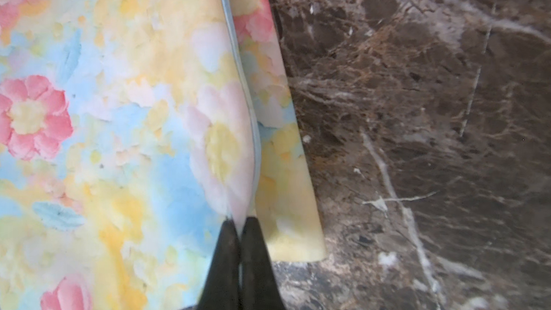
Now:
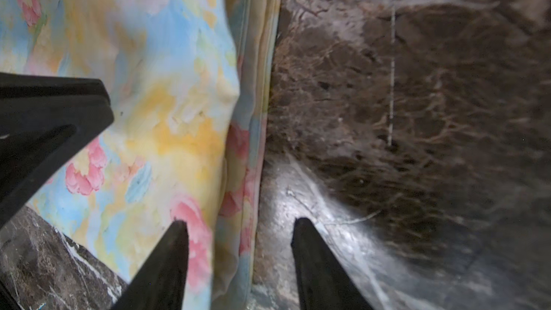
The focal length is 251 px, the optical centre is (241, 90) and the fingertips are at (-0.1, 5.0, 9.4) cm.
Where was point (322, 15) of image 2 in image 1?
[428, 14]
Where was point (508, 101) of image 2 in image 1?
out of view
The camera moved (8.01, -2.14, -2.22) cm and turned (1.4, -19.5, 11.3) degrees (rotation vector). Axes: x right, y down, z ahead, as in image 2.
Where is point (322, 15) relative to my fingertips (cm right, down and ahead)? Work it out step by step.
In image 1: (428, 14)
Lens distortion: small
Without the rotation = (428, 14) rotated by (-1.4, 19.5, -11.3) degrees = (580, -69)
Parallax in x = 580 - 322 = 258 px
Pixels from centre = 580 - 241 = 339 px
Depth = (focal length · move right - pixels from centre · move ahead) / parallax = (251 · 8.01 - 339 · (-2.22)) / 258 = (2010.51 - (-752.58)) / 258 = 2763.09 / 258 = 10.7 cm
Right of the camera ≈ 3.5 cm
Down from the camera ≈ -3.0 cm
From the fingertips = (right, down, depth) - fingertips = (3.5, -3.0, 10.7) - (-0.1, 5.0, 9.4) = (3.6, -8.0, 1.3) cm
Between the fingers? no
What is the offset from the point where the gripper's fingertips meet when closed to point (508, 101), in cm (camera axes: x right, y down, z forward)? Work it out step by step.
In image 1: out of view, so can't triangulate
Estimated depth ≈ 7.9 cm
Right of the camera = (x - centre x) · depth / focal length = (508 - 241) · 7.9 / 251 = 8.4 cm
Down from the camera = (y - centre y) · depth / focal length = (101 - 90) · 7.9 / 251 = 0.3 cm
From the fingertips = (right, down, depth) - fingertips = (8.4, 0.3, 7.9) - (-0.1, 5.0, 9.4) = (8.5, -4.7, -1.5) cm
Between the fingers? no
